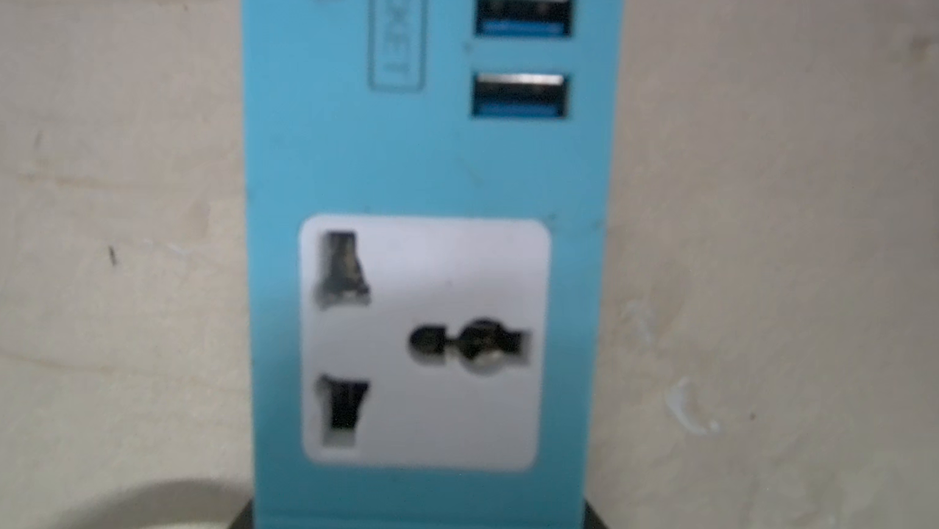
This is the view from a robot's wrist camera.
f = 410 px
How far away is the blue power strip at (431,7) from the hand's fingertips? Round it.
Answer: My estimate: 9 centimeters.
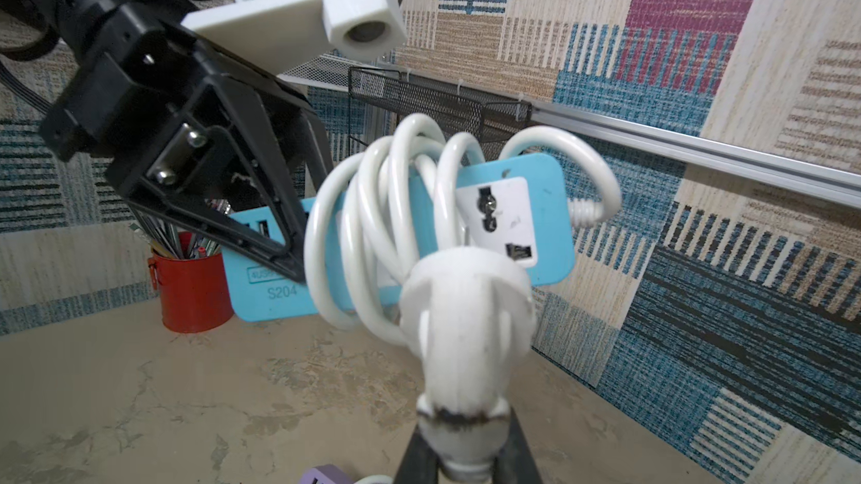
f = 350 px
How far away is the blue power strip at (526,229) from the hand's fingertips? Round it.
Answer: My estimate: 8 centimeters.
